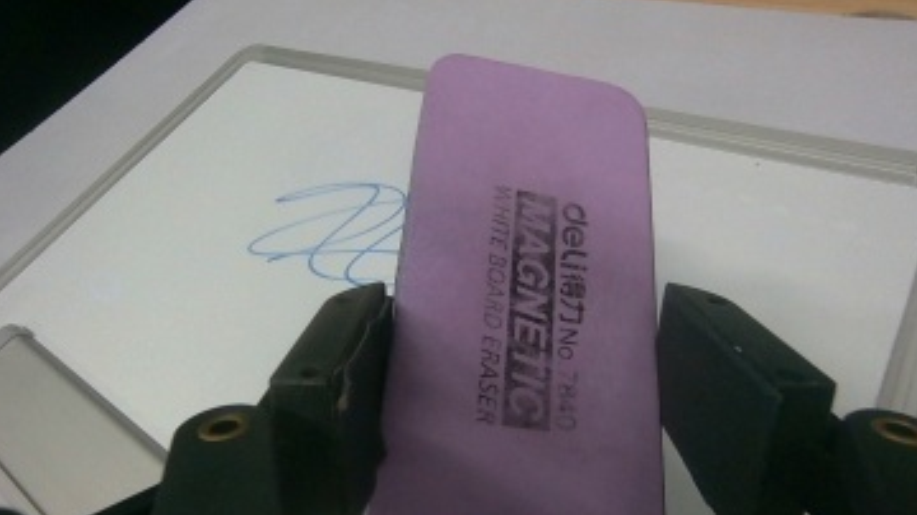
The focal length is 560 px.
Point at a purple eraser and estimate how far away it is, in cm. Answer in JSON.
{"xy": [515, 513], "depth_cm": 8.3}
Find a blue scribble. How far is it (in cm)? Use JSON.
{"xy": [342, 230], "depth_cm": 28.1}
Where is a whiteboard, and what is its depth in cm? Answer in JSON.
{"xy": [238, 223], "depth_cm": 30.7}
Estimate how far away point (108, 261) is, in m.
0.320
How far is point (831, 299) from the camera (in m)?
0.197
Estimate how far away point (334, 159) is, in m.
0.315
